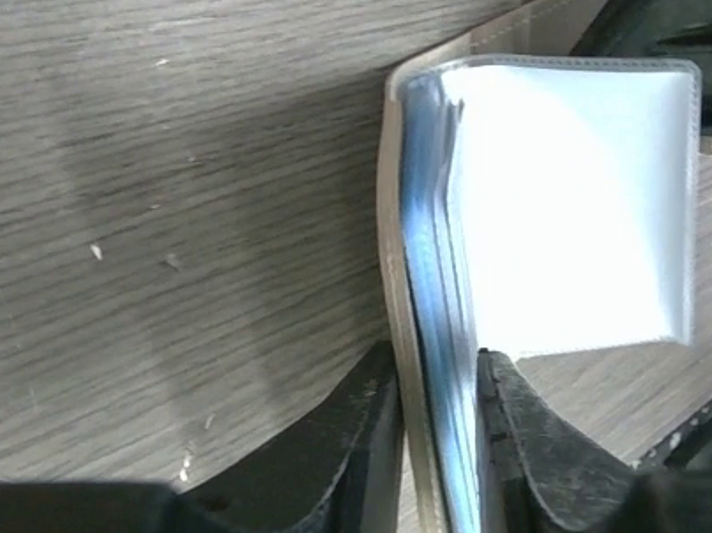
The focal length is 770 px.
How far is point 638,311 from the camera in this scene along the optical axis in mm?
179

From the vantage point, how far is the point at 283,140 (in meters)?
0.165

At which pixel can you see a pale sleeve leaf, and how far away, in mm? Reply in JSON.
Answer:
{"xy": [583, 202], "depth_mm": 167}

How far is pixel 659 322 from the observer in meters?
0.182

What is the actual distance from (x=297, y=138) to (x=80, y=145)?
4.5cm

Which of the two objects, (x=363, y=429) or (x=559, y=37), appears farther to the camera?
(x=559, y=37)

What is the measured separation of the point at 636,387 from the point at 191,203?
0.713ft

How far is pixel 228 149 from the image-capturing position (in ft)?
0.517

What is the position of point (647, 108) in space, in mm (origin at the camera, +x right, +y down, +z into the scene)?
(64, -35, 162)

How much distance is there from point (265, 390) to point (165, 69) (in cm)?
7.8

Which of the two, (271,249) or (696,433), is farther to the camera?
(696,433)

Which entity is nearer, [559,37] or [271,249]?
[271,249]

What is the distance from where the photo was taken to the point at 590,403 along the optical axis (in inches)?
11.17

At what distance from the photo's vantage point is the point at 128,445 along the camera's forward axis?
167mm

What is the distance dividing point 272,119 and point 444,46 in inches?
1.90

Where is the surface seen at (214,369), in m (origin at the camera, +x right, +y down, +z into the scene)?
(-0.031, 0.023, 0.174)

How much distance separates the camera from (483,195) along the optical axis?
15.9cm

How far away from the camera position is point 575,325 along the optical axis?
0.175 metres
